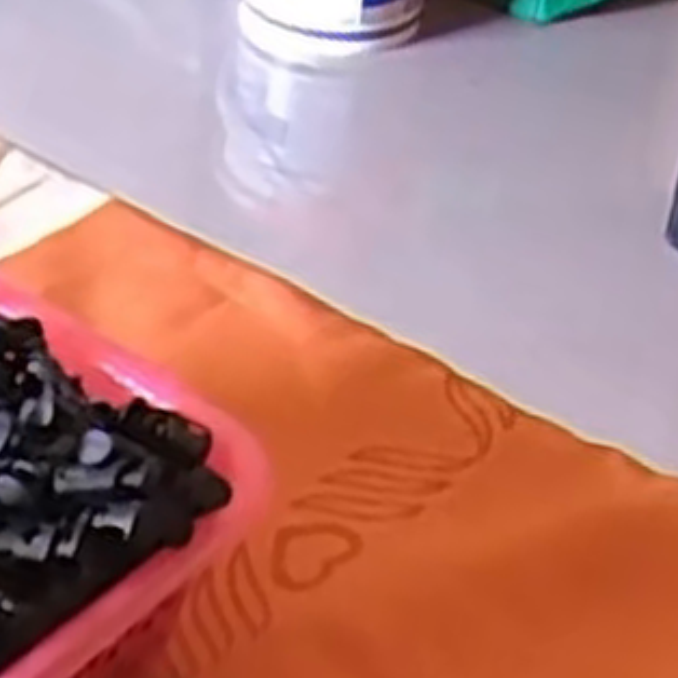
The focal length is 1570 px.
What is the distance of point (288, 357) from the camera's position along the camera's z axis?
2.040 feet

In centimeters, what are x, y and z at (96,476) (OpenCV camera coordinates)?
(-6.4, 3.6, 42.5)

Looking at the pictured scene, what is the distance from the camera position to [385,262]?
5.718 ft

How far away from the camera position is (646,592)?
534mm

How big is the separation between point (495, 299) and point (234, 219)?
0.420 meters

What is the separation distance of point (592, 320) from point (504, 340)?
10.4 cm

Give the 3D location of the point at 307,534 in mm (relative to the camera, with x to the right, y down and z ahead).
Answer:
(-11, 68, 555)

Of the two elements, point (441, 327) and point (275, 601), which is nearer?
point (275, 601)

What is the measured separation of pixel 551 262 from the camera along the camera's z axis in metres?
1.714

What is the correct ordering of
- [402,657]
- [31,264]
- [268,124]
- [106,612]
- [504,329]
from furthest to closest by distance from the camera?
[268,124]
[504,329]
[31,264]
[402,657]
[106,612]

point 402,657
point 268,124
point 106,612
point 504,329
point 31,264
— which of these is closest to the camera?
point 106,612

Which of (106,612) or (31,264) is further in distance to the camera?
(31,264)

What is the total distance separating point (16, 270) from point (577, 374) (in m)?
1.182

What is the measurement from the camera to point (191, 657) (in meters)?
0.507

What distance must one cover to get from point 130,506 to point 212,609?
108mm

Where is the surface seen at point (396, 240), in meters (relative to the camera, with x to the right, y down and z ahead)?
(0.064, -0.109, 1.742)

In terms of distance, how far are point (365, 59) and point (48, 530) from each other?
1.528 m

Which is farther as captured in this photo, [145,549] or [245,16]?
[245,16]

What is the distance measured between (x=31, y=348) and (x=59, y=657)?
0.124 meters

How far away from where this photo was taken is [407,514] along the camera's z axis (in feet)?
1.852

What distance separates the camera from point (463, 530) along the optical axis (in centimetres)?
55.3

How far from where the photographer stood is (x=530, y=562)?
21.26 inches

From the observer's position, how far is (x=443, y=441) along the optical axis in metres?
0.591
